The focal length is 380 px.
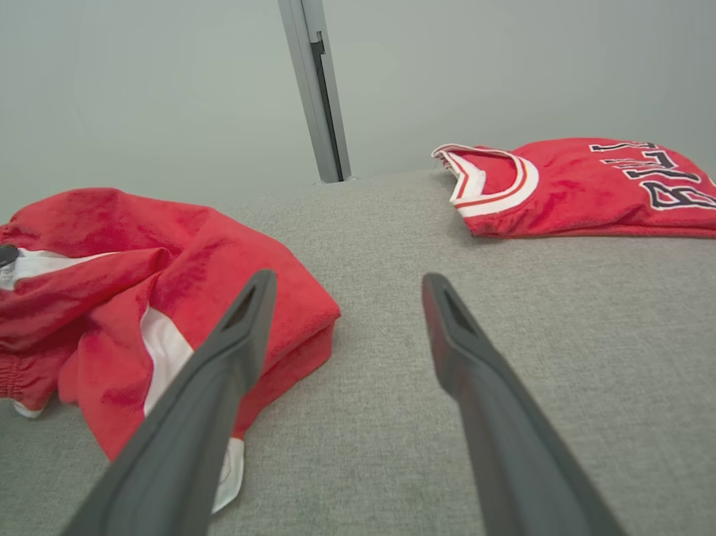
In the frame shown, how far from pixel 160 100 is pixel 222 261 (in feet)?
2.011

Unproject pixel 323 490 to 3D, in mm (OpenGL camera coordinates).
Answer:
(-16, -105, -175)

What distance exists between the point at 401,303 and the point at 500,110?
56.0 centimetres

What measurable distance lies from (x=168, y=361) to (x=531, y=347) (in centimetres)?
20.2

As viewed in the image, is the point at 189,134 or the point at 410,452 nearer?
the point at 410,452

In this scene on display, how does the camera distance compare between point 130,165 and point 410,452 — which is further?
point 130,165

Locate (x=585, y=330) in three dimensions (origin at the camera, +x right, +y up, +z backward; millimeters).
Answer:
(135, -37, -221)

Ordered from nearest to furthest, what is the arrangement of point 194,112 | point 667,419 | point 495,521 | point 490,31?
point 495,521 → point 667,419 → point 490,31 → point 194,112

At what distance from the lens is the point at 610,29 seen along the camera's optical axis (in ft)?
1.909

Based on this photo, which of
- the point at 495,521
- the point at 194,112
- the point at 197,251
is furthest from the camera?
the point at 194,112

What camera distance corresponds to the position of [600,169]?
1.024ft

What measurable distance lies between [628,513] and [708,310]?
0.144 meters

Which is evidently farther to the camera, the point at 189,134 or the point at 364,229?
the point at 189,134

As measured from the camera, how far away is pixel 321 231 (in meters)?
0.350

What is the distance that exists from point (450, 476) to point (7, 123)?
100.8 centimetres

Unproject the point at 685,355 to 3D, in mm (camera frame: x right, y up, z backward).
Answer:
(179, -48, -200)

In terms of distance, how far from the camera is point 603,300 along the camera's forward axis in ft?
0.777

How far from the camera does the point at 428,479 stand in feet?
0.564

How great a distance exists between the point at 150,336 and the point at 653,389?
0.266m

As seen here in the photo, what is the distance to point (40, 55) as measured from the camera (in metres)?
0.632

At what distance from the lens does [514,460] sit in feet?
0.203

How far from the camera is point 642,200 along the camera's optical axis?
0.279m

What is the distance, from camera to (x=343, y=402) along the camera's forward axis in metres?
0.206
